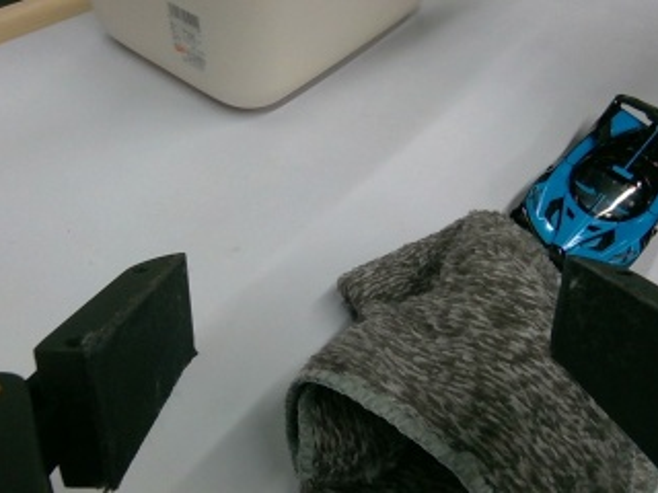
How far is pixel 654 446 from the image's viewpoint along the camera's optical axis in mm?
70

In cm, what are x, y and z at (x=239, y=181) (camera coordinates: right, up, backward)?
(-5.3, 3.8, -26.6)

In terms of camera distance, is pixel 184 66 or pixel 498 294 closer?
pixel 498 294

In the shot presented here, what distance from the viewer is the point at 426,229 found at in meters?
0.258

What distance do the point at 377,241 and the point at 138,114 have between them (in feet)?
0.586

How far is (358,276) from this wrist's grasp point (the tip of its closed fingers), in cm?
9.3

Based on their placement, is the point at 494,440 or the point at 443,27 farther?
the point at 443,27

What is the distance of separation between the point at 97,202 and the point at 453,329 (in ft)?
0.677

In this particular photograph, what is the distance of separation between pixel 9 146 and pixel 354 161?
20.8 cm

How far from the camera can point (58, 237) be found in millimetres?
233

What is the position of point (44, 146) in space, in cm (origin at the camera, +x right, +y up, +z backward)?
(-17.1, 6.0, -26.9)

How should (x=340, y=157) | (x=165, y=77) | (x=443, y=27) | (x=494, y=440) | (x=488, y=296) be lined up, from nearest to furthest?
(x=494, y=440), (x=488, y=296), (x=340, y=157), (x=165, y=77), (x=443, y=27)

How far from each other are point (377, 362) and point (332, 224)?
13.4 cm

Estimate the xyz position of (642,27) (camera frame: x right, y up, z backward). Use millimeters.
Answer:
(305, 213, -428)

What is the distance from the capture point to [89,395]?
63mm

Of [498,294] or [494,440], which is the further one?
[498,294]

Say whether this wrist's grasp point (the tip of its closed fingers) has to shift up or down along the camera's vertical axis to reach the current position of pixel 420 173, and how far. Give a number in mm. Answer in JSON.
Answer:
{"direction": "up", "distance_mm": 54}

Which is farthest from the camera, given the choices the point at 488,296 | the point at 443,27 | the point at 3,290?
the point at 443,27

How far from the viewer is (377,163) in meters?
0.286

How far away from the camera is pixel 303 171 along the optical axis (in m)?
0.276

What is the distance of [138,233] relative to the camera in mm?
238

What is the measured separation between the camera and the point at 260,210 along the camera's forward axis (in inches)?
10.03

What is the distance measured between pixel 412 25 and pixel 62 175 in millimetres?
305

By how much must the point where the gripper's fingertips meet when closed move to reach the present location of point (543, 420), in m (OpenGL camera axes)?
(0.045, -0.038, -0.002)

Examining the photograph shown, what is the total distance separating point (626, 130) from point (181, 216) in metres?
0.280

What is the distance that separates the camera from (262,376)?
0.199 metres

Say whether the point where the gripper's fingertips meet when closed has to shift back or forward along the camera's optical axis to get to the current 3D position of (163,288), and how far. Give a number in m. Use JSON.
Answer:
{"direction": "back", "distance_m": 0.029}
